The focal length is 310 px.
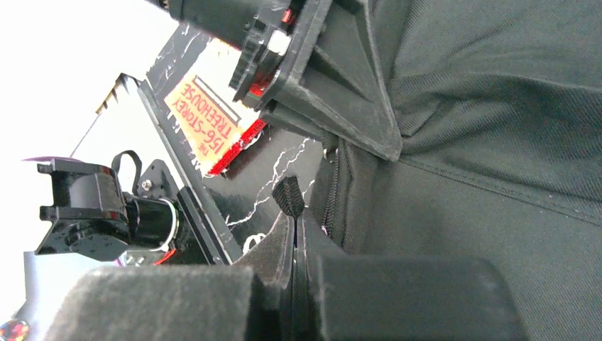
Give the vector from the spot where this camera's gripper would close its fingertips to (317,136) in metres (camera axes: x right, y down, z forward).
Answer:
(0.017, -0.039, 0.030)

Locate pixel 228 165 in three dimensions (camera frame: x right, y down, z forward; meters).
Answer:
(-0.087, -0.010, 0.367)

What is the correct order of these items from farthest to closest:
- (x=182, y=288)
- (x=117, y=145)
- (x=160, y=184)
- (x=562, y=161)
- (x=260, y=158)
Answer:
(x=117, y=145) > (x=160, y=184) > (x=260, y=158) > (x=562, y=161) > (x=182, y=288)

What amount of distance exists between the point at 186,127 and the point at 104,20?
9.81 inches

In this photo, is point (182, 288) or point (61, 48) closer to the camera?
point (182, 288)

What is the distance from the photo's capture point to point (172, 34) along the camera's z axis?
493mm

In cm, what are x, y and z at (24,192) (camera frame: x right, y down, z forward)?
(-22.6, 1.5, 24.8)

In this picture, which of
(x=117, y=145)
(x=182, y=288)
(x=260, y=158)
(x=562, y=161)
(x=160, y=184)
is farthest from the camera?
(x=117, y=145)

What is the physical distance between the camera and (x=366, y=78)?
0.17 metres

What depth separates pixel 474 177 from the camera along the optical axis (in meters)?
0.19

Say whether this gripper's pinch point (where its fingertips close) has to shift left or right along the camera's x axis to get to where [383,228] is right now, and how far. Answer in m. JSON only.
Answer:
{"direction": "right", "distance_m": 0.066}

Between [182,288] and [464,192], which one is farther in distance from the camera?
[464,192]

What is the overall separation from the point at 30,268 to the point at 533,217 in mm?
781

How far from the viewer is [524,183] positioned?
17.7 cm

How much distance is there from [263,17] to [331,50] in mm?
41

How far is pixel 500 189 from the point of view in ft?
0.60

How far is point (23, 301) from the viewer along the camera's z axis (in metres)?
0.56

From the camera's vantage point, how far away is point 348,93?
0.16 m

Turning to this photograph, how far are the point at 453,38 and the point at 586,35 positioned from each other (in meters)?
0.07

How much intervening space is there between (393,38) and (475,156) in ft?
0.31

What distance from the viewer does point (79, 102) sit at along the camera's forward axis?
0.53m

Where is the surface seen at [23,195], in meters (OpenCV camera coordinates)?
(-0.226, 0.018, 0.247)

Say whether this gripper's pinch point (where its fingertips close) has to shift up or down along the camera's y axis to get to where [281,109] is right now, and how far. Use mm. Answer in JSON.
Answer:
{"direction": "up", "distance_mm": 53}

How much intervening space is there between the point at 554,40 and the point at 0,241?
41.3cm

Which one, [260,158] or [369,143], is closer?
[369,143]

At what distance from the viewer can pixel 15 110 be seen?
1.584 feet

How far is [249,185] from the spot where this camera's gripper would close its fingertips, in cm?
20.2
